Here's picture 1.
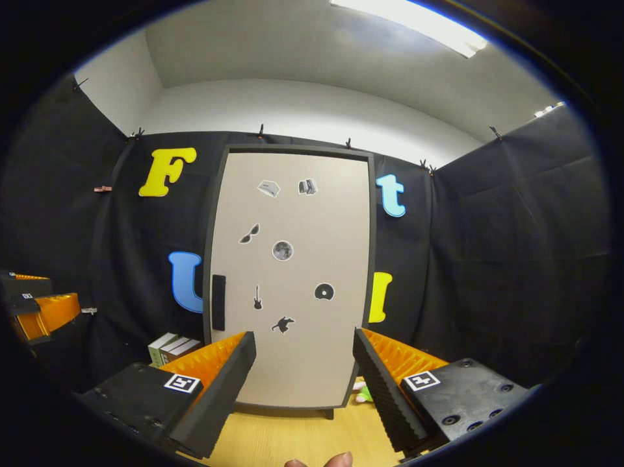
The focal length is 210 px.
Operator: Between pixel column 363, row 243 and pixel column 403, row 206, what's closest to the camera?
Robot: Pixel column 363, row 243
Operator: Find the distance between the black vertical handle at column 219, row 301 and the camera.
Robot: 41.0 centimeters
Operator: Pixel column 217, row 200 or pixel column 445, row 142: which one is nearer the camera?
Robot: Pixel column 217, row 200
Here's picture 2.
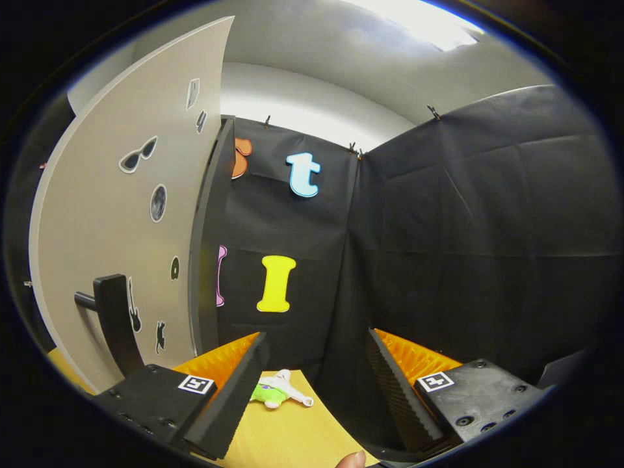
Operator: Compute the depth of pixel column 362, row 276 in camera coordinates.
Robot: 103.2 centimeters
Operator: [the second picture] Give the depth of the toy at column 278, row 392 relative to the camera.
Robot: 53.4 centimeters
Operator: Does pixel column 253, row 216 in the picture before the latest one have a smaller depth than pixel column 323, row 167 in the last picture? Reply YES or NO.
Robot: YES
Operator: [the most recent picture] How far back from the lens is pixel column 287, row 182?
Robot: 105.8 centimeters
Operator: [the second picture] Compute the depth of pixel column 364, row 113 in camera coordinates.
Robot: 159.9 centimeters
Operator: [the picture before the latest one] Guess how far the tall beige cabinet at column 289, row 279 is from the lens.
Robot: 45.1 centimeters
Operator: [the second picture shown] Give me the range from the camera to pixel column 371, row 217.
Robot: 105.8 centimeters
